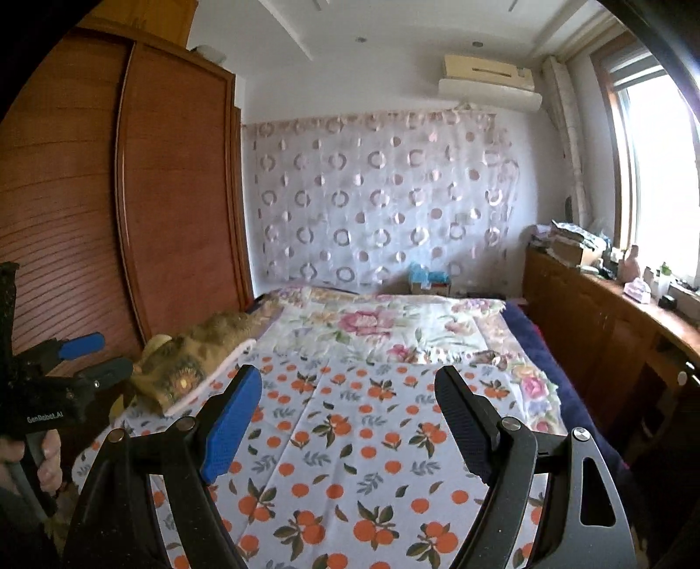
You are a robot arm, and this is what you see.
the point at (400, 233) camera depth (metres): 2.06
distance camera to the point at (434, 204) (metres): 1.93
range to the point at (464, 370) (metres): 0.47
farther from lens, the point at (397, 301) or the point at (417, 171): point at (417, 171)
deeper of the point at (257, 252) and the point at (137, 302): point at (257, 252)
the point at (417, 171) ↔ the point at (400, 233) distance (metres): 0.51
